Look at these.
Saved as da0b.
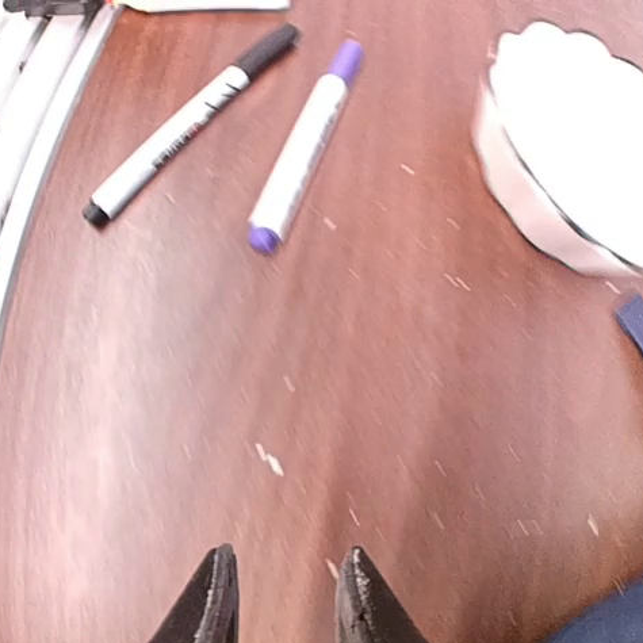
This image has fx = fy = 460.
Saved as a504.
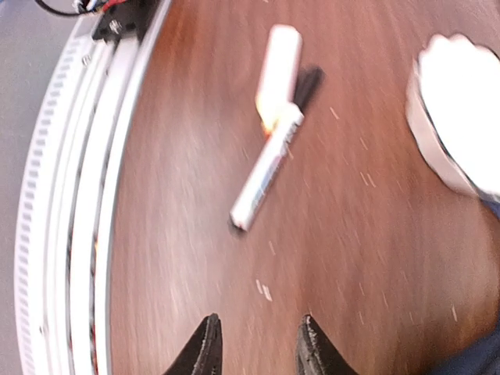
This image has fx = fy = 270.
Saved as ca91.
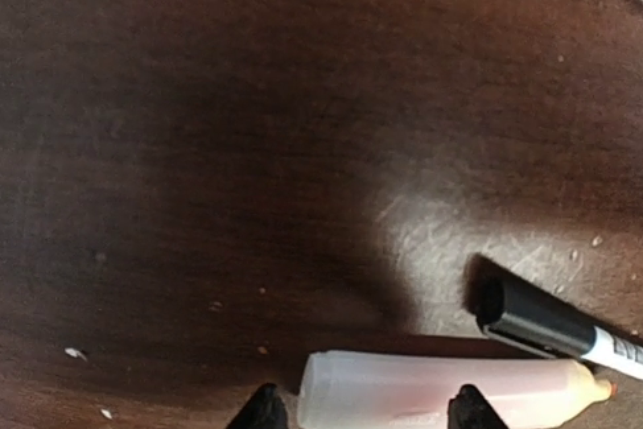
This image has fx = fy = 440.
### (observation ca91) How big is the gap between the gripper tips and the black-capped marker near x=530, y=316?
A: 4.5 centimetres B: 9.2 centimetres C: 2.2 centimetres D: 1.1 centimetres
A: 4.5 centimetres

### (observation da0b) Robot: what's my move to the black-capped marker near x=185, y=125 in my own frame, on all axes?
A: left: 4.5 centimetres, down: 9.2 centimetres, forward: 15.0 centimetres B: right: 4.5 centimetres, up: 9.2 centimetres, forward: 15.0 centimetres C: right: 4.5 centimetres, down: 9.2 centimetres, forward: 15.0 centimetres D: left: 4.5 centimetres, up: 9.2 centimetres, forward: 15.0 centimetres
D: left: 4.5 centimetres, up: 9.2 centimetres, forward: 15.0 centimetres

